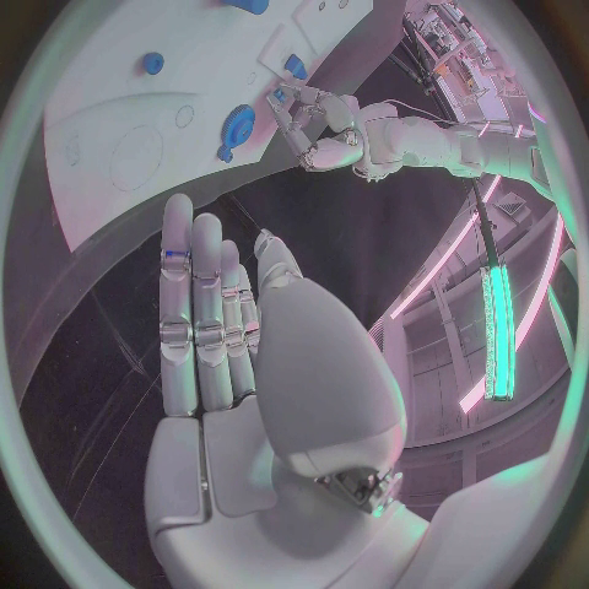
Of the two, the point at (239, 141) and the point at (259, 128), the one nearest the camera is the point at (239, 141).
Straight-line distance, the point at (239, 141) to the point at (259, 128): 7.9 centimetres.
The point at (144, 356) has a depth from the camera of 50.0 centimetres.
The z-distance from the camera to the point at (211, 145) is 19.0 centimetres.
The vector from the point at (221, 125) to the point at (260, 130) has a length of 12.1 centimetres.
